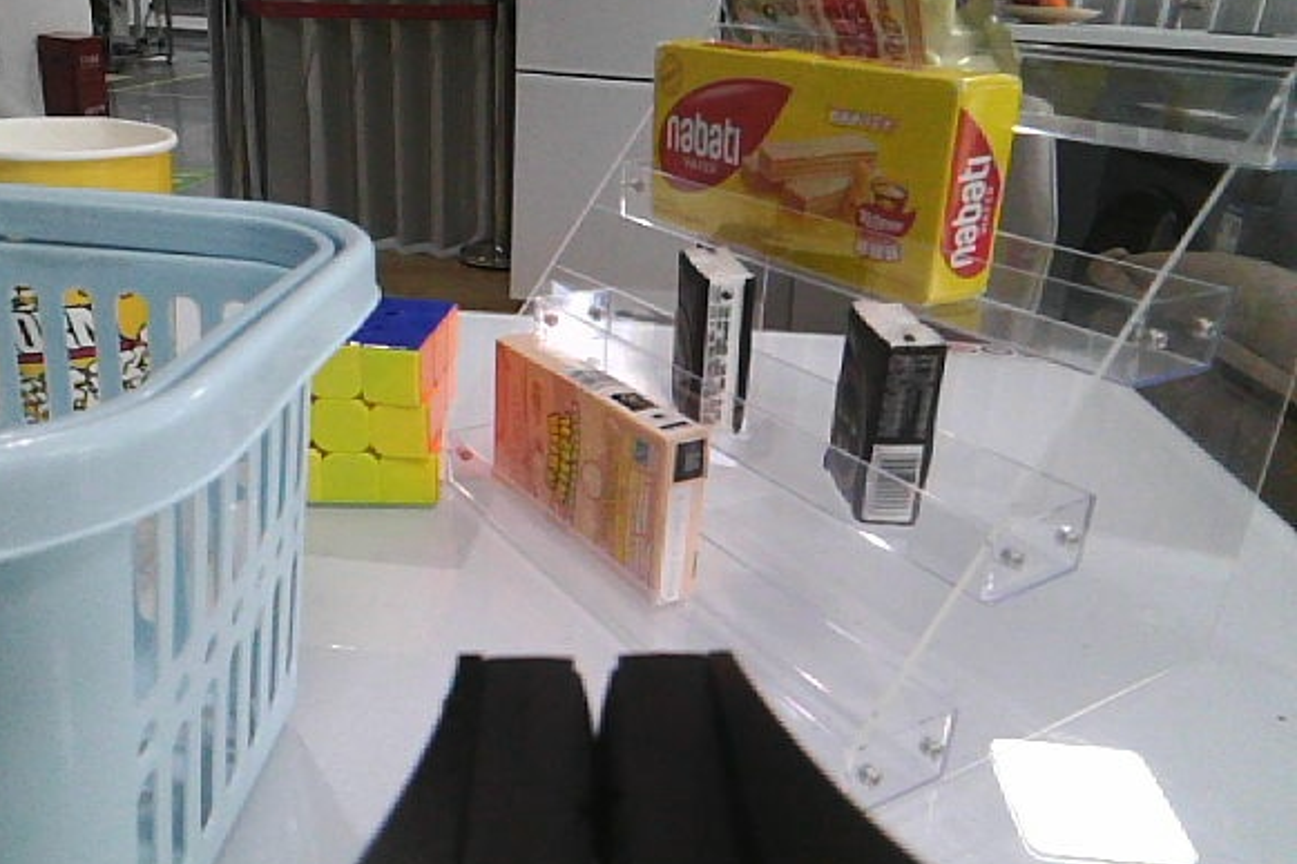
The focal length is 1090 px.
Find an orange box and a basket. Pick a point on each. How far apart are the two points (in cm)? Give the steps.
Orange box: pixel (858, 173), depth ≈ 45.7 cm
Basket: pixel (83, 574), depth ≈ 21.2 cm
Offset across the image ≈ 25.0 cm
Depth offset = 45.7 - 21.2 = 24.5 cm
Straight-line distance = sqrt(offset across the image^2 + depth offset^2) = sqrt(25.0^2 + 24.5^2) = 35.0 cm
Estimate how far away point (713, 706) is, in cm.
10.2
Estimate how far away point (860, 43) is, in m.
0.496
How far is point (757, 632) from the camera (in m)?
0.479
